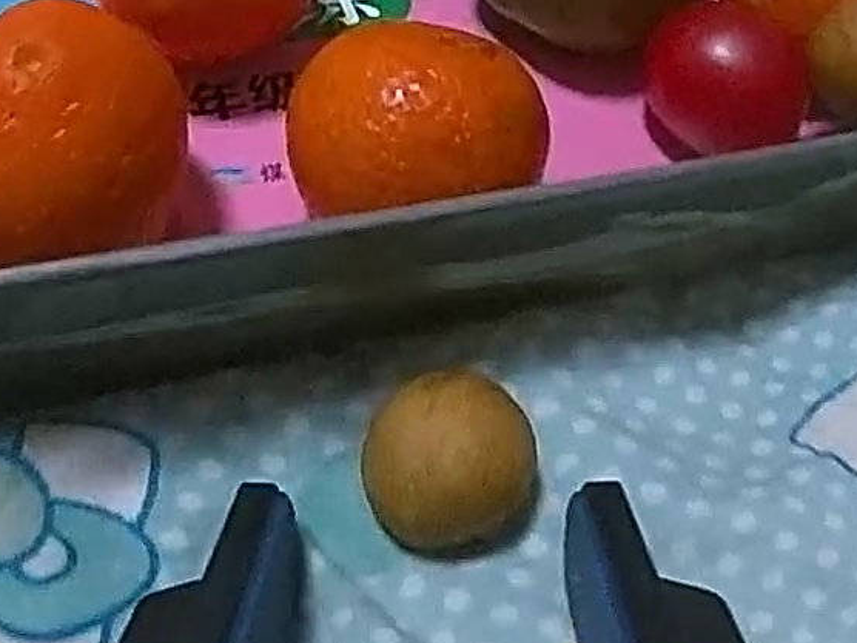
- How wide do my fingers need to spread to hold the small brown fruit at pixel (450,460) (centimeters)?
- 2.3 cm.
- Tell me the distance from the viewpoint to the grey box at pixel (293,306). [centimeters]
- 12.0 cm.
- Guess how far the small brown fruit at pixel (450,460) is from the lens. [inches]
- 4.6 in.
